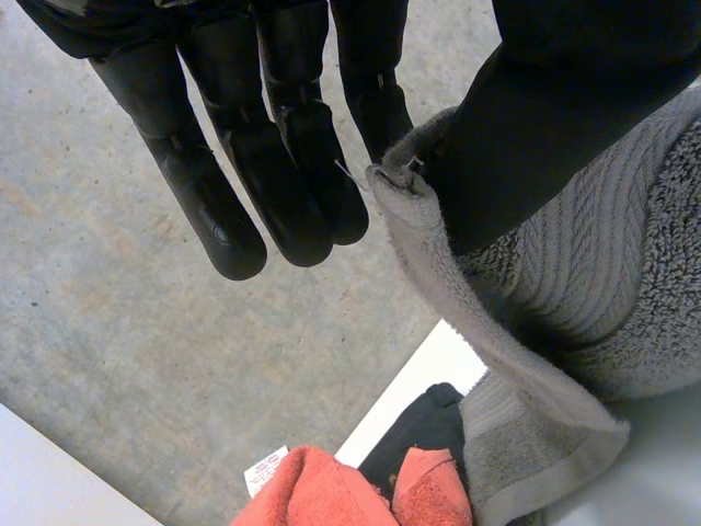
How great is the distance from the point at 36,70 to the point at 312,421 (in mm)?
642

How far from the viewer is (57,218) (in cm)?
60.1

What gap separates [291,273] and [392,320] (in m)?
0.17

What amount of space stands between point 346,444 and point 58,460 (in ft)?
1.27

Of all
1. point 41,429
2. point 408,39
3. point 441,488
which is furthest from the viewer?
point 408,39

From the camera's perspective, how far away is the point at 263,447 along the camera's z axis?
63.1cm

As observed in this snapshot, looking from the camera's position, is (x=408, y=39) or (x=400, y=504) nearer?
(x=400, y=504)

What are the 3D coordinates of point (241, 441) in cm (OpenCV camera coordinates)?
(-16.1, 25.5, 62.6)

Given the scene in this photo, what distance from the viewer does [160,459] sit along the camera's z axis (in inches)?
23.94

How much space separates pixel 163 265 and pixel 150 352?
125 mm

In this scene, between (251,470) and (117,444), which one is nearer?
(251,470)

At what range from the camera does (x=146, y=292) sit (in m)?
0.61

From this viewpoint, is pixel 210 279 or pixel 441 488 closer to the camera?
pixel 441 488

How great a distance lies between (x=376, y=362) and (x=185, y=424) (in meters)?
0.29

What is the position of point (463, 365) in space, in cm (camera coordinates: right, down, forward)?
(12.8, 11.3, 49.2)

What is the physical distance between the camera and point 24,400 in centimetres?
58.5

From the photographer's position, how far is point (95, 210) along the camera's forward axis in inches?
23.98

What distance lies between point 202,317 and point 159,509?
0.908 feet

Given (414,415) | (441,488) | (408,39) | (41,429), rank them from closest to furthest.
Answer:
(441,488) → (414,415) → (41,429) → (408,39)

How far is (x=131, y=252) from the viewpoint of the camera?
614 millimetres

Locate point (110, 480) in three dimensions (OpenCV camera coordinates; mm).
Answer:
(-338, 300, 597)

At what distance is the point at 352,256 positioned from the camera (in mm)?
663

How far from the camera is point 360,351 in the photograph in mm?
659
